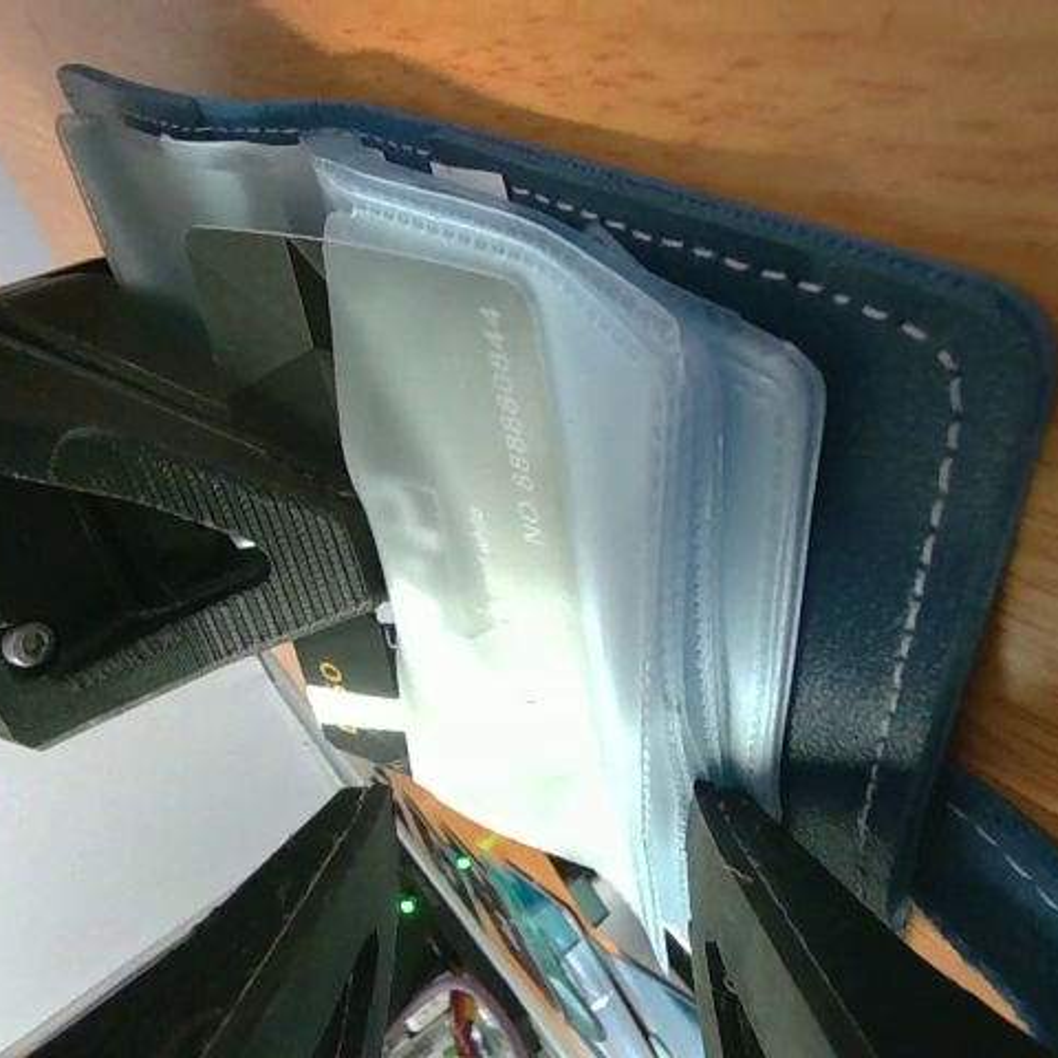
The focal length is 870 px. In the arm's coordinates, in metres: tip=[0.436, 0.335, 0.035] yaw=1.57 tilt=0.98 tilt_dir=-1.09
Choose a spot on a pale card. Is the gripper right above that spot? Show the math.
Pale card: at (499, 419)
Going straight down, the gripper lands at: (611, 780)
Error right in the picture ≈ -0.022 m
Error up in the picture ≈ 0.039 m
Picture right, in the arm's axes = (cos(yaw), sin(yaw)) = (cos(1.57), sin(1.57)) = (0.001, 1.000)
Picture up, in the arm's axes = (-sin(yaw), cos(yaw)) = (-1.000, 0.001)
Move = error right · picture right + error up · picture up = -0.022 · (0.001, 1.000) + 0.039 · (-1.000, 0.001) = (-0.039, -0.022) m
Target = tip + move = (0.436, 0.335) + (-0.039, -0.022) = (0.397, 0.313) m
Distance to move = √((-0.039)² + (-0.022)²) = 0.045 m
Lined up (within 0.02 m)? 0.045 ≥ 0.02, so no
